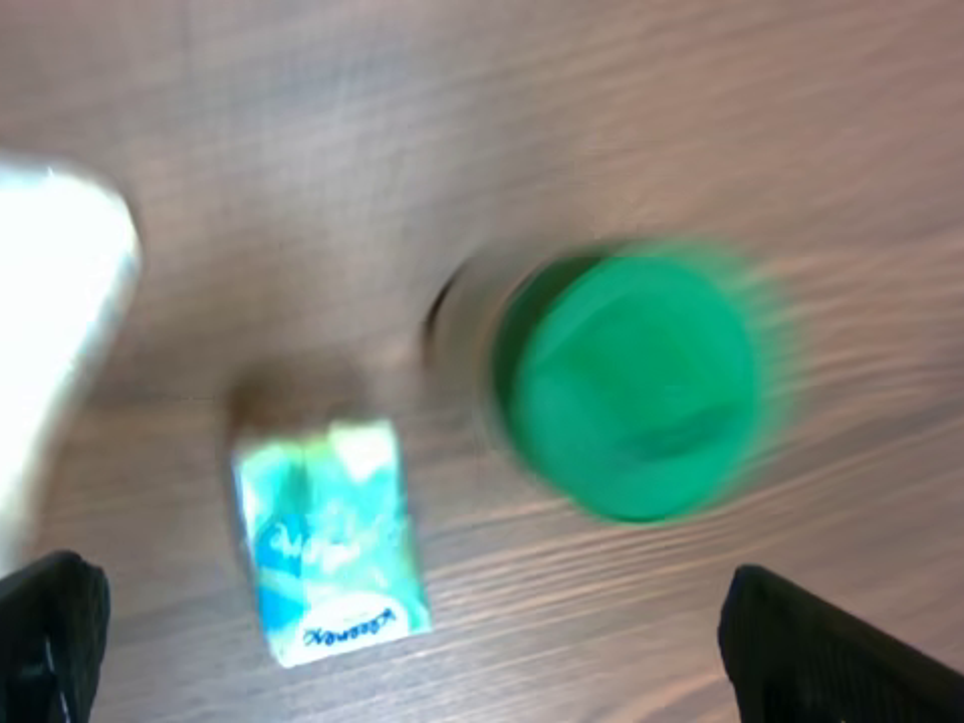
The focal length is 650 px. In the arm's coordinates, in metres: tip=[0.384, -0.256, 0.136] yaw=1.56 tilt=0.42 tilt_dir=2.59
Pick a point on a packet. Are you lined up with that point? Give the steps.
Packet: pixel (316, 480)
Going straight down, the gripper lands at: (327, 438)
Offset right in the picture ≈ -0.003 m
Offset up in the picture ≈ -0.013 m
Picture right, in the arm's axes = (cos(yaw), sin(yaw)) = (cos(1.56), sin(1.56)) = (0.011, 1.000)
Picture up, in the arm's axes = (-sin(yaw), cos(yaw)) = (-1.000, 0.011)
Move = offset right × picture right + offset up × picture up = -0.003 × (0.011, 1.000) + (-0.013) × (-1.000, 0.011) = (0.013, -0.003) m
Goal = tip + move = (0.384, -0.256) + (0.013, -0.003) = (0.397, -0.259) m
Length of the move = √(0.013² + (-0.003)²) = 0.013 m
Lined up (within 0.02 m)? 0.013 < 0.02, so yes
